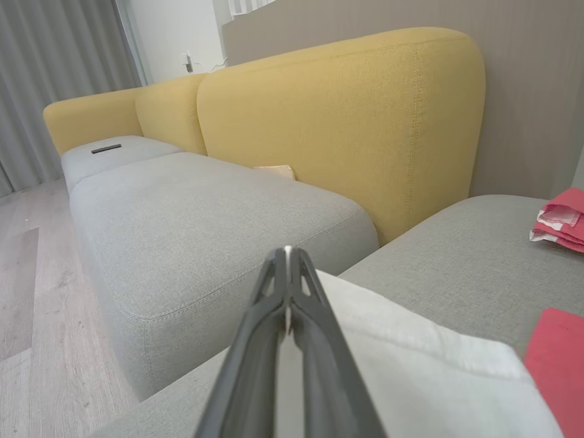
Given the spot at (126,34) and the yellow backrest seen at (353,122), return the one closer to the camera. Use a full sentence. In the depth comparison of the spot at (126,34) and the yellow backrest seen at (353,122), the closer one is the yellow backrest seen at (353,122).
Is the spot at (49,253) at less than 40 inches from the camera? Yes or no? no
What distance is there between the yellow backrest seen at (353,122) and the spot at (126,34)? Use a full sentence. The 3D distance between the yellow backrest seen at (353,122) and the spot at (126,34) comes to 129.4 inches.
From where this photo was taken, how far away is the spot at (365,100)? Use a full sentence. The spot at (365,100) appears at a camera distance of 25.7 inches.
